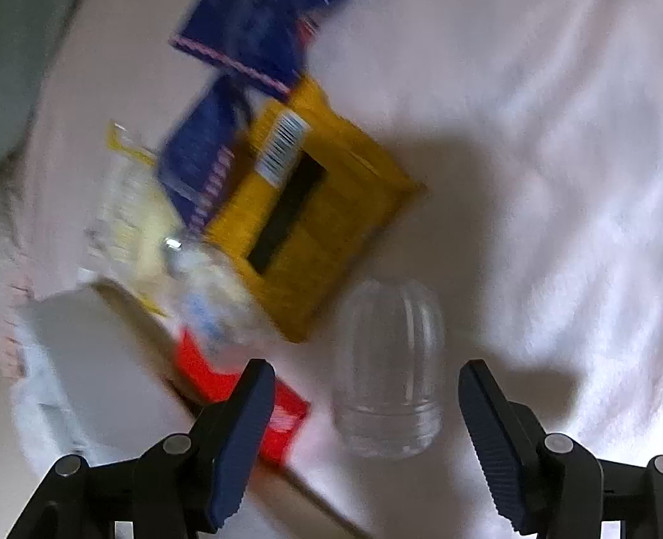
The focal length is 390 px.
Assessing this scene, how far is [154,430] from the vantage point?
0.178 m

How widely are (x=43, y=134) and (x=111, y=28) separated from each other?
10.34 inches

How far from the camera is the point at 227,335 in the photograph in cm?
19.3

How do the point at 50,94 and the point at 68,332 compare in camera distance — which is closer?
the point at 68,332

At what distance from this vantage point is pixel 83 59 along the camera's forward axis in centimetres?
31.1

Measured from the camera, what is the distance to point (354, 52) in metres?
0.140

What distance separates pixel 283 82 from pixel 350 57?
3.0cm

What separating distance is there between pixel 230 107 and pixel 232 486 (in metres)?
0.145

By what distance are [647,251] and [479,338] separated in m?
0.067

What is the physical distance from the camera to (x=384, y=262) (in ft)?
0.491

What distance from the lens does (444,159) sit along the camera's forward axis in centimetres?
12.9

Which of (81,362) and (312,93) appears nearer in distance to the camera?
(312,93)

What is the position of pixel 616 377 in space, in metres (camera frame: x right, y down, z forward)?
(0.094, 0.037, 0.103)

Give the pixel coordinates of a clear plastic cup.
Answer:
[389, 367]

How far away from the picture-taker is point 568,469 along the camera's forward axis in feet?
0.199

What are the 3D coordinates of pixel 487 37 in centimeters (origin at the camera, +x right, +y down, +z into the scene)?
(5.1, -7.9, 10.9)

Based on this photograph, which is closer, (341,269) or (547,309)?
(547,309)

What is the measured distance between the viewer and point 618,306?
0.101 meters
